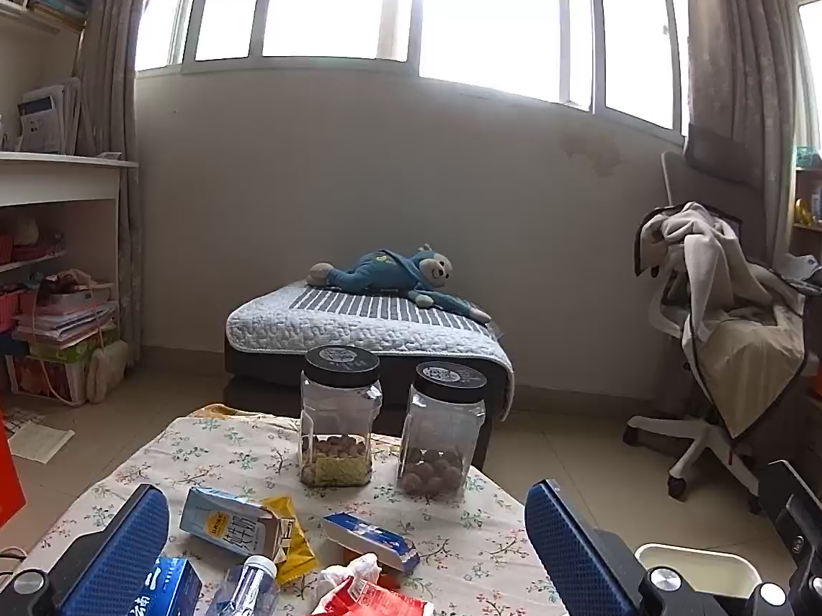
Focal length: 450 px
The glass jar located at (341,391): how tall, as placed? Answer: 0.161 m
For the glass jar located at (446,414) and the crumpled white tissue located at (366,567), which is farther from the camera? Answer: The glass jar
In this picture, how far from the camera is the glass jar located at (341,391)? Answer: 0.513 m
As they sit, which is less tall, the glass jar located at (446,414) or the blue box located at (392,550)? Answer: The blue box
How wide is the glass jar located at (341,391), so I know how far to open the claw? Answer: 0.088 m
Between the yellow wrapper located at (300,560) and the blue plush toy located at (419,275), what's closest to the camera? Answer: The yellow wrapper
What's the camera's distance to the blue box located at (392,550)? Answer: 0.407 m
